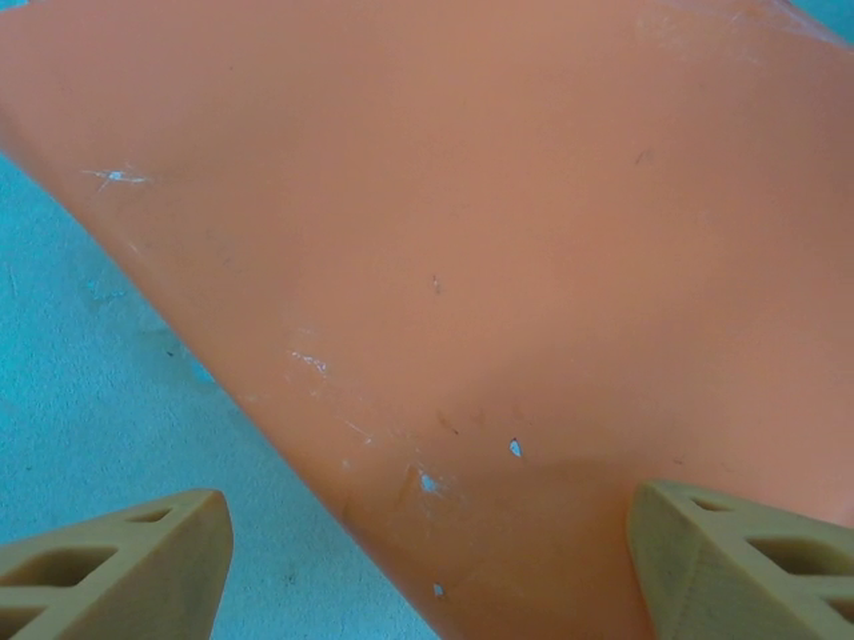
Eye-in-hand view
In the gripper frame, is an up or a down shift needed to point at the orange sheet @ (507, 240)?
Up
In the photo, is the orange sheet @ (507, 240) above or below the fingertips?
Above
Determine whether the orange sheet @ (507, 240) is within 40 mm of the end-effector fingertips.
No
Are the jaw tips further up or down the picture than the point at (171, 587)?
Up
